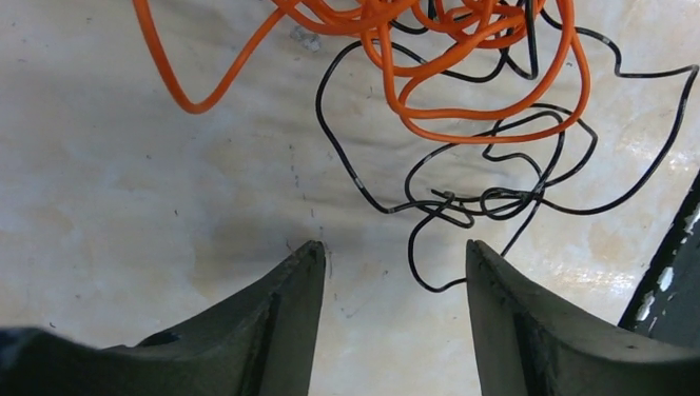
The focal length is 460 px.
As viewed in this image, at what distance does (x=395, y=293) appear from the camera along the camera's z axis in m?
0.17

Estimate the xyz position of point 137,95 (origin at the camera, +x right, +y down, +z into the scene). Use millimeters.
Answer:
(-57, -28, 128)

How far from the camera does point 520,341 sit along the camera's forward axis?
7.9cm

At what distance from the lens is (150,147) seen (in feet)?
0.44

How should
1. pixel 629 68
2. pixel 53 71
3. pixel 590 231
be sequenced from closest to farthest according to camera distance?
pixel 53 71
pixel 629 68
pixel 590 231

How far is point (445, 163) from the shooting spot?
15.1cm

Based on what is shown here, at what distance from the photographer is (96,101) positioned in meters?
0.13

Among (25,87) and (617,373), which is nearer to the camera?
(617,373)

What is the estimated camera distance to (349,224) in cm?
15.4

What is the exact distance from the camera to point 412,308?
172 millimetres

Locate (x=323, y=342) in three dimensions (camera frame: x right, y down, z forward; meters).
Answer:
(-0.009, 0.054, 0.170)

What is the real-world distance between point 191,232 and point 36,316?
0.173 feet

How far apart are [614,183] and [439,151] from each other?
0.249 ft

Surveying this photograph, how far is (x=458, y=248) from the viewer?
0.17m

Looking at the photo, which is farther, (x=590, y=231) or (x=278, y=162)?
(x=590, y=231)

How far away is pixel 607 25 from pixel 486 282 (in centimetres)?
9.8
